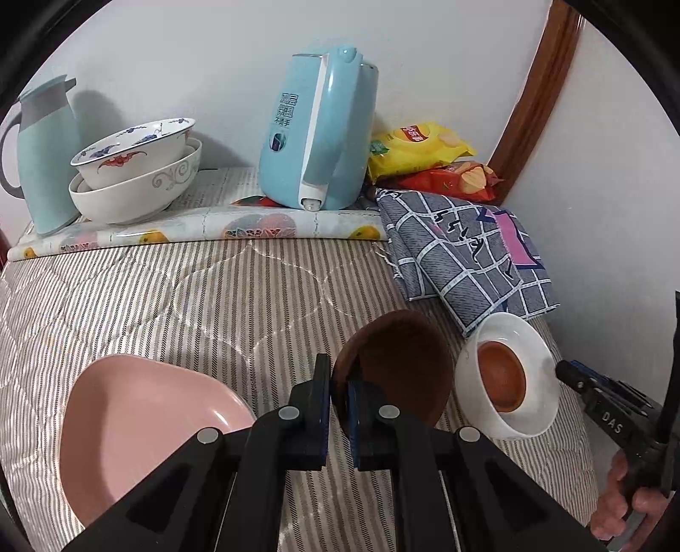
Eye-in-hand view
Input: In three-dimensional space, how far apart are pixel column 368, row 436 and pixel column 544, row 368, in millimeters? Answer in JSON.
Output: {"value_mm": 242}
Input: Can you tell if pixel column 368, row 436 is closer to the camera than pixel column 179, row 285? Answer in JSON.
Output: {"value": true}
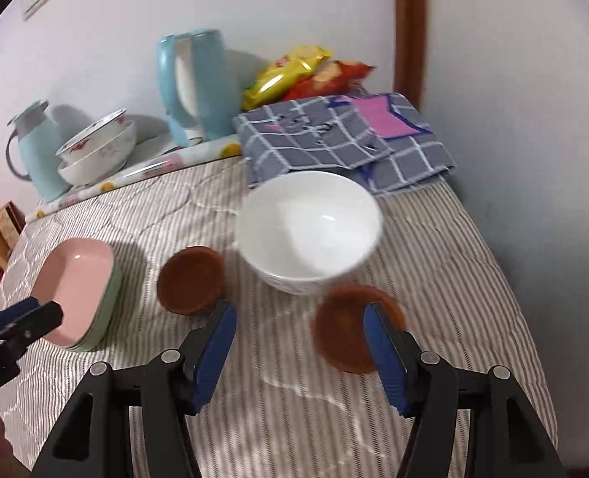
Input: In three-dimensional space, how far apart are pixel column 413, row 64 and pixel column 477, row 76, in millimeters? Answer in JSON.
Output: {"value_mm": 192}
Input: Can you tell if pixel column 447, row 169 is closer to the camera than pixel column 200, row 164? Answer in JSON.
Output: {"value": true}
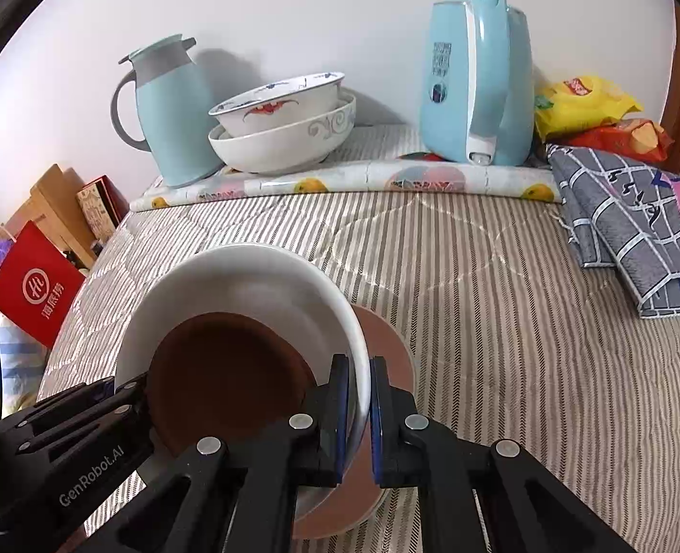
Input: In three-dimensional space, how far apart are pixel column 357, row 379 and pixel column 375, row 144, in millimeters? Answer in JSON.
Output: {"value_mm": 364}
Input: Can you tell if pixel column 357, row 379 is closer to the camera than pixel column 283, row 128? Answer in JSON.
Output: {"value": true}
